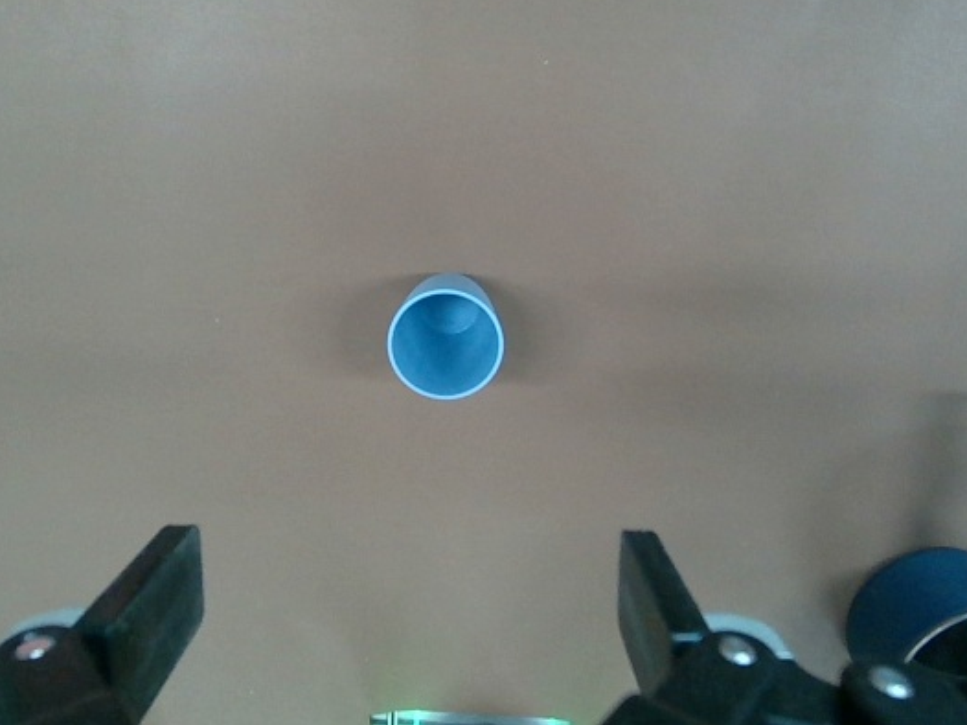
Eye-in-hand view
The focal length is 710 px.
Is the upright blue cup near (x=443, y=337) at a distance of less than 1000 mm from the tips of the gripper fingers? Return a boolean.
True

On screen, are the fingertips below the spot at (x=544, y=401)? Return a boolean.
True

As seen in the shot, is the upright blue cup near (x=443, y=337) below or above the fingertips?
Above

